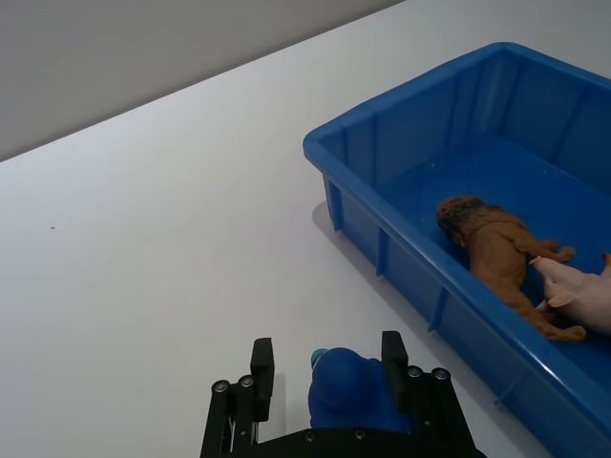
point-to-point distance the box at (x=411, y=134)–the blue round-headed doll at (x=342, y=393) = 17.5 centimeters.
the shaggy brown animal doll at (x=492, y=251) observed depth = 19.8 centimeters.
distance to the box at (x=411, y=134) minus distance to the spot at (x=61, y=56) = -9.6 centimeters.
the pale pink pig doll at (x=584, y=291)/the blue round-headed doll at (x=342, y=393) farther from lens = The pale pink pig doll.
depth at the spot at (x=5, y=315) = 24.4 centimeters.
